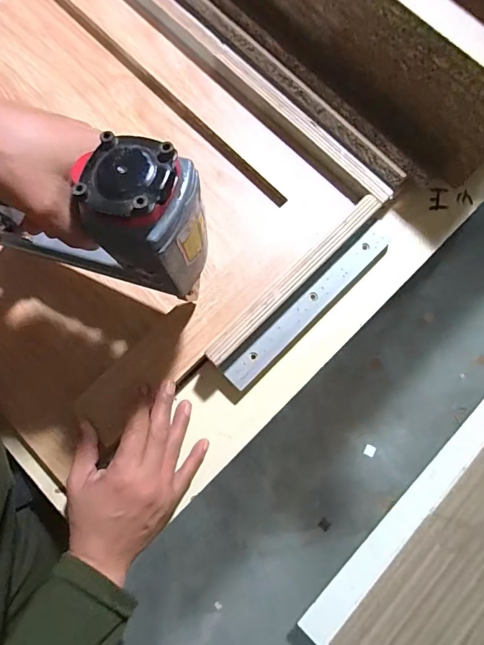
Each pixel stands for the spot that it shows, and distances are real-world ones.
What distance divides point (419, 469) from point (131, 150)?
108.5cm

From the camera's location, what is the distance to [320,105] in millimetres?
420

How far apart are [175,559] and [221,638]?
223 mm

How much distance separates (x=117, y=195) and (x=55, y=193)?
4.4 cm

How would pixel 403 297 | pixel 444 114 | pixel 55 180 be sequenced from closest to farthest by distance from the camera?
pixel 55 180 → pixel 444 114 → pixel 403 297

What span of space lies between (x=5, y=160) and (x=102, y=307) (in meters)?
0.196

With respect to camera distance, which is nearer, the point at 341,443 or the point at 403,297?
the point at 341,443

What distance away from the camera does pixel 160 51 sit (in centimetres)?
44.0

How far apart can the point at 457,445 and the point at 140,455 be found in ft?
3.165

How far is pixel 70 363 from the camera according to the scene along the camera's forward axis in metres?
0.396

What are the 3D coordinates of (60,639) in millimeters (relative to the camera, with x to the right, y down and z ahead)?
(-126, 221, 284)

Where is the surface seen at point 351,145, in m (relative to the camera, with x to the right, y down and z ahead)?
(0.110, -0.179, 0.412)

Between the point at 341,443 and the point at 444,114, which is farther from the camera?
the point at 341,443

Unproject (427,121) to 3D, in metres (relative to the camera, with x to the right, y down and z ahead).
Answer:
(0.187, -0.203, 0.411)

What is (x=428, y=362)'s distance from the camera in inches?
46.96

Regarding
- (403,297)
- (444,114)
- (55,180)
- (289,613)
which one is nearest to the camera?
(55,180)

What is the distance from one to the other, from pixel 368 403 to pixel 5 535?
103.9cm

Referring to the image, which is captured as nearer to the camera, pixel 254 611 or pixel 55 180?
pixel 55 180

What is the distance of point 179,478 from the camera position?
36.5 cm

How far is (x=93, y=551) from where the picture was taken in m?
0.322

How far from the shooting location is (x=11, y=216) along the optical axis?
33.2cm

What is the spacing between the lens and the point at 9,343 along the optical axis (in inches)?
15.82

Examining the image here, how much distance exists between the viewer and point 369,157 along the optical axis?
41.0 cm
